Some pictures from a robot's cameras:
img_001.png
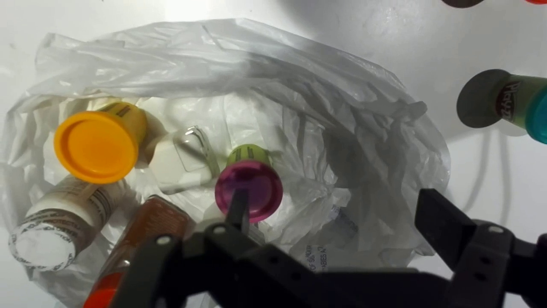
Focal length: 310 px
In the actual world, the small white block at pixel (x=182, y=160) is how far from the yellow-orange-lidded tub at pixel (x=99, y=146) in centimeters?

It comes to 5.8 cm.

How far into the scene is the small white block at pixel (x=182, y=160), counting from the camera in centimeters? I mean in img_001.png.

24.5 cm from the camera.

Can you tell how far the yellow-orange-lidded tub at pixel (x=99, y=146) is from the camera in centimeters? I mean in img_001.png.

It's roughly 21.2 cm from the lens.

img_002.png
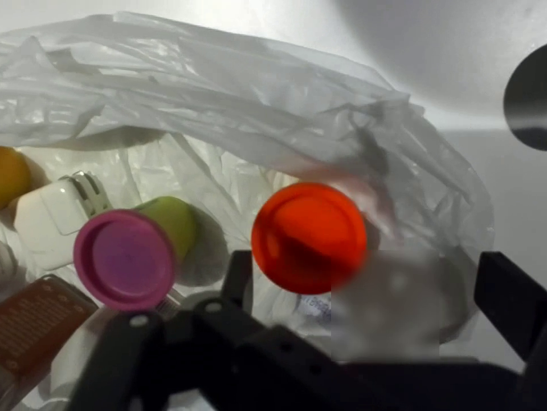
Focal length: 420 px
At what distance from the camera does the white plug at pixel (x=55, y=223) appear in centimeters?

23.2 cm from the camera.

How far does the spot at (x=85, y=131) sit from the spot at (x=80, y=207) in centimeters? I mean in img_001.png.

Around 5.4 cm.

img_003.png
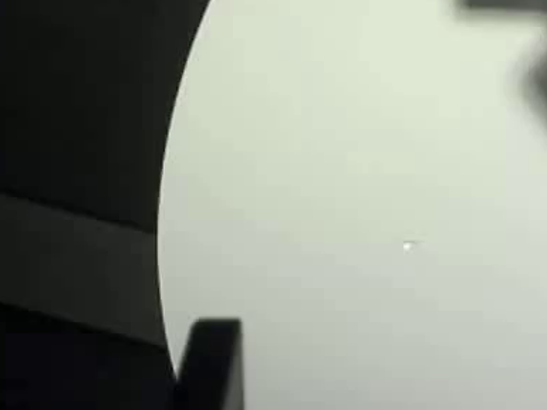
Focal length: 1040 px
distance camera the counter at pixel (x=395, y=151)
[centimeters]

It's 66.4 cm away.

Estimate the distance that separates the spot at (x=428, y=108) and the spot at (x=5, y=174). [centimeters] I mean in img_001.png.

It comes to 34.1 cm.

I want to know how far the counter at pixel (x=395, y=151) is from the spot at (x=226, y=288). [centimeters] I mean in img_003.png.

Around 17.0 cm.

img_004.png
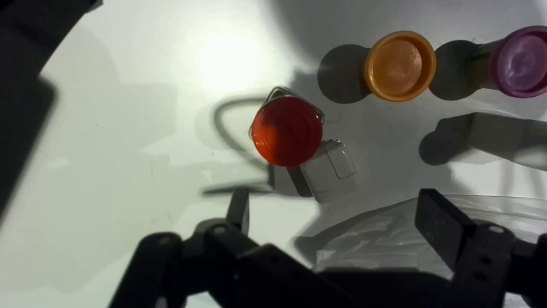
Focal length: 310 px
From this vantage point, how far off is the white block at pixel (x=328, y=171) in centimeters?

Close to 27.7 cm.

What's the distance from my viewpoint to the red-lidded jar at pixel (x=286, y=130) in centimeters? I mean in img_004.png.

The red-lidded jar at pixel (x=286, y=130) sits about 19.3 cm away.

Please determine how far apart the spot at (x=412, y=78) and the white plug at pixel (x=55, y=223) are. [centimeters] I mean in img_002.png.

I'd say 20.3 cm.

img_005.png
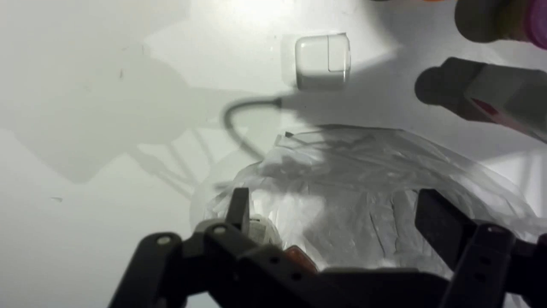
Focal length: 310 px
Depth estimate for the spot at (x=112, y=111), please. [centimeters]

It's about 32.3 cm away.

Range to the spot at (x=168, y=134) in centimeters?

The camera is 32.7 cm from the spot at (x=168, y=134).

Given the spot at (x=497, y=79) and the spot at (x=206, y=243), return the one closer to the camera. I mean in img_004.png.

I'd say the spot at (x=206, y=243).

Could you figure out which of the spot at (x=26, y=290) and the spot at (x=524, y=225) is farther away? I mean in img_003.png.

The spot at (x=26, y=290) is deeper.

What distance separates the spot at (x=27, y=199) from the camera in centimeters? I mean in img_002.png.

Estimated at 23.1 cm.

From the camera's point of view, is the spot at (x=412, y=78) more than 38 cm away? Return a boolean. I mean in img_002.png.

false

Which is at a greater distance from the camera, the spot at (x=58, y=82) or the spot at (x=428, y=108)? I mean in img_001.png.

I think the spot at (x=428, y=108).

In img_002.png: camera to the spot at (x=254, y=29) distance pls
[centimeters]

About 21.3 cm.

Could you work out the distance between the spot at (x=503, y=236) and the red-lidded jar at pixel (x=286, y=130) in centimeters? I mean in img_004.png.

Roughly 11.8 cm in a straight line.

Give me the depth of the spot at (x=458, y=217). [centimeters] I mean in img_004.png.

The spot at (x=458, y=217) sits about 12.7 cm away.

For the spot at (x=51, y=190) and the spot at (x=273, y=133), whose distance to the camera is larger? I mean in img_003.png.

The spot at (x=51, y=190).

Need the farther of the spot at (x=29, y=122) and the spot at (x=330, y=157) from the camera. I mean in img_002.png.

That would be the spot at (x=29, y=122).

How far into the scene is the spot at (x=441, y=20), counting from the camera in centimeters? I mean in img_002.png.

About 19.8 cm from the camera.

